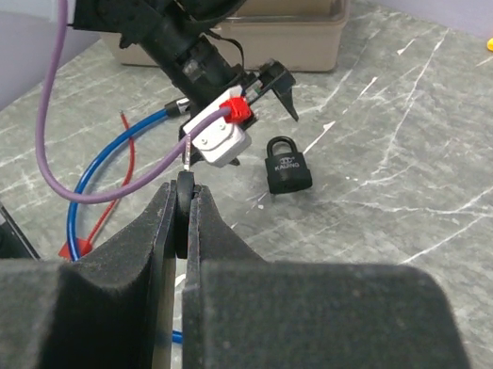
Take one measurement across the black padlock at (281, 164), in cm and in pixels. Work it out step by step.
Actual size ~ 5.2 cm
Endpoints: (266, 166), (305, 162)
Apparent size = sqrt((305 - 266)**2 + (166 - 162)**2) = 39 px
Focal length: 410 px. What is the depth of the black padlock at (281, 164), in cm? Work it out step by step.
Depth = focal length * actual size / apparent size = 410 * 5.2 / 39 = 54.7 cm
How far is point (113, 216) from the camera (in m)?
0.583
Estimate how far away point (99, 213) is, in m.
0.589
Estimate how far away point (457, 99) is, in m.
0.584
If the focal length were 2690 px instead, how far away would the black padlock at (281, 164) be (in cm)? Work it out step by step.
Depth = focal length * actual size / apparent size = 2690 * 5.2 / 39 = 358.7 cm
